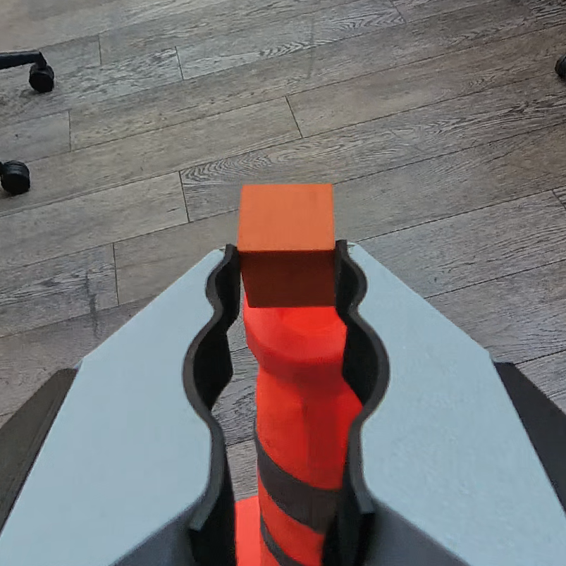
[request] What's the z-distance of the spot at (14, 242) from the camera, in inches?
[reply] 48.2 inches
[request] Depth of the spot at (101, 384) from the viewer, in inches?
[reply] 3.6 inches
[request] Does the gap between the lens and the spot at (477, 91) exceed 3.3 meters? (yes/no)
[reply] No
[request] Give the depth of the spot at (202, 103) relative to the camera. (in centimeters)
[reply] 142.2 centimeters
